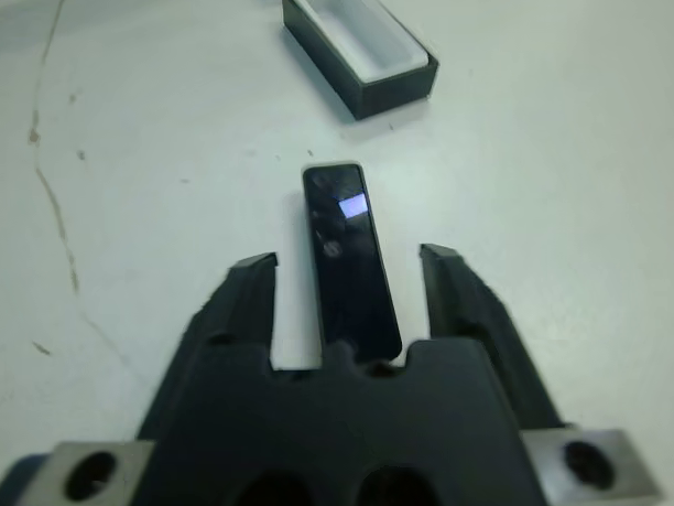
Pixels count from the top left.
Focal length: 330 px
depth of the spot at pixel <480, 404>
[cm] 5.1 cm
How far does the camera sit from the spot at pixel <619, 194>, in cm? 15.7 cm
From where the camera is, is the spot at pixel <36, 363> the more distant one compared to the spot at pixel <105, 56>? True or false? False
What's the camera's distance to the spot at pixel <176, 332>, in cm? 13.0 cm
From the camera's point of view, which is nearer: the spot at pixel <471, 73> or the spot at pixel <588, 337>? The spot at pixel <588, 337>
